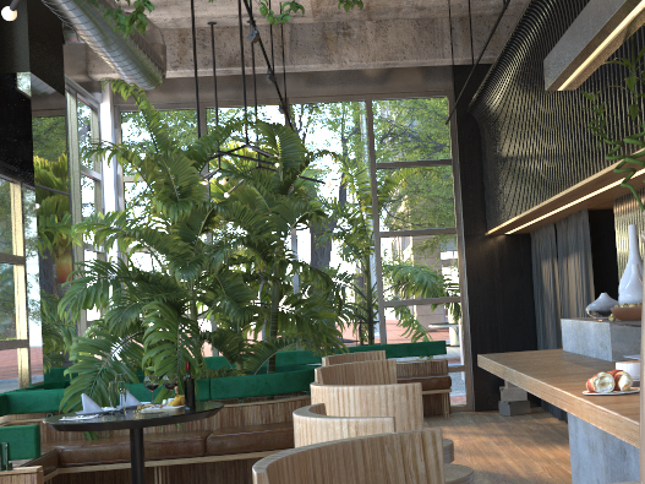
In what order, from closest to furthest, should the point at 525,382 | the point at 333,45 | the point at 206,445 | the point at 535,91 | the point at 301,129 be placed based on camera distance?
the point at 525,382
the point at 206,445
the point at 535,91
the point at 333,45
the point at 301,129

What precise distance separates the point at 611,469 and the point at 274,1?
25.9 ft

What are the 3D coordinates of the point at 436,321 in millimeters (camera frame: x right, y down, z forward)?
(1340, 936, 12723)

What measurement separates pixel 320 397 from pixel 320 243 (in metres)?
9.76

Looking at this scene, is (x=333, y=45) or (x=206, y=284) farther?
(x=333, y=45)

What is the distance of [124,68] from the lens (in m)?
9.73

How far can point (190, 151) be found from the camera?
9838 mm

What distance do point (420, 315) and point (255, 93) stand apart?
321 centimetres

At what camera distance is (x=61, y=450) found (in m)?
7.94

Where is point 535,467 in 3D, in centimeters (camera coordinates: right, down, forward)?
(163, 172, 817)

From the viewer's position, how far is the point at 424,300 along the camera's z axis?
12676mm

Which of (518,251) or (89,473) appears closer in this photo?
(89,473)

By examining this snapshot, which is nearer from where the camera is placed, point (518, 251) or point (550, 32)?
point (550, 32)

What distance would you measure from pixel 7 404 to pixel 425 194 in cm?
590

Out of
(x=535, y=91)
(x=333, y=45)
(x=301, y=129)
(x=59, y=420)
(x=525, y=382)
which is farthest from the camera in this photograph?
(x=301, y=129)

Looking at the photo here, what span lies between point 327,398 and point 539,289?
9.27 metres

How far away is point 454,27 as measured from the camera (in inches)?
473

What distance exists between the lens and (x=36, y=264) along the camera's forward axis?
8615 millimetres

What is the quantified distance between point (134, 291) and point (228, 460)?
5.53ft

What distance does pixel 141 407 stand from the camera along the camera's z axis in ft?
23.7

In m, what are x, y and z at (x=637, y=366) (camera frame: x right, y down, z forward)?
(0.91, 0.36, 3.06)

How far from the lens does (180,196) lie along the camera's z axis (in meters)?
9.29

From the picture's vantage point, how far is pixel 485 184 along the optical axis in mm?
12543
